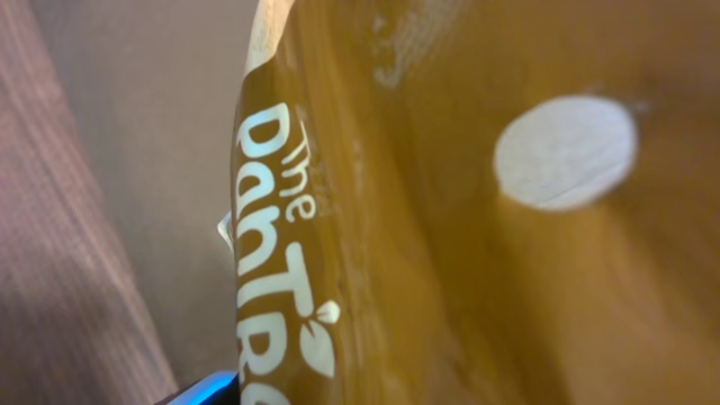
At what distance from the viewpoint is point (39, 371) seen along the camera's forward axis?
18.4 cm

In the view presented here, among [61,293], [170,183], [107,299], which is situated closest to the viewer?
[61,293]

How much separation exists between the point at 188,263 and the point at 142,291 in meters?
0.038

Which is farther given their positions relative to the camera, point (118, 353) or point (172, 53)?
point (172, 53)

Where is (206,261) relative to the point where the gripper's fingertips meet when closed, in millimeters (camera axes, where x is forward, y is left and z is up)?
(174, 111, -10)

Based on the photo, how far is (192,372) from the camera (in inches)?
10.22

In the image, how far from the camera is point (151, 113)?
0.957 ft

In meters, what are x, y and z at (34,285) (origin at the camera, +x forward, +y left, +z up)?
(0.202, 0.180, -0.047)

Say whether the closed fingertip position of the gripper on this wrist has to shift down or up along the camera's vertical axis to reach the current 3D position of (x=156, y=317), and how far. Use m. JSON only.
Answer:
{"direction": "down", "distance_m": 0.051}

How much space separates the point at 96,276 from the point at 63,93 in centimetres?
16.0

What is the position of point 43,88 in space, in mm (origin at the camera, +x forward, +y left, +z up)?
(276, 239, 86)

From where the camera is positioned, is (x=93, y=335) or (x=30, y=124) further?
(x=30, y=124)

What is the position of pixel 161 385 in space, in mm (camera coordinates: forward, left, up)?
(244, 132, -124)

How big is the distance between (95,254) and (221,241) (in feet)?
0.268

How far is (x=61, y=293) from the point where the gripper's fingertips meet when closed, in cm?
21.2

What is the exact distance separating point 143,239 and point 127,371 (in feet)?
0.319

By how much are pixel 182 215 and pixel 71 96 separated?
144 mm

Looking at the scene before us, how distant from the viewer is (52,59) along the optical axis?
0.300 m

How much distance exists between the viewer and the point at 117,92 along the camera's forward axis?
0.986 ft

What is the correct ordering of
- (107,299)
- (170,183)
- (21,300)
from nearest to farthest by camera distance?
(21,300) < (107,299) < (170,183)

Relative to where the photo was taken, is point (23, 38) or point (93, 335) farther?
point (23, 38)

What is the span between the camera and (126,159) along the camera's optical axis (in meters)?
0.292

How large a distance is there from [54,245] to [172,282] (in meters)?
0.077

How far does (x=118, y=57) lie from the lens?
0.304 metres

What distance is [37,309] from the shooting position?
197 millimetres

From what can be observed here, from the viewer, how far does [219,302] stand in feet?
0.862
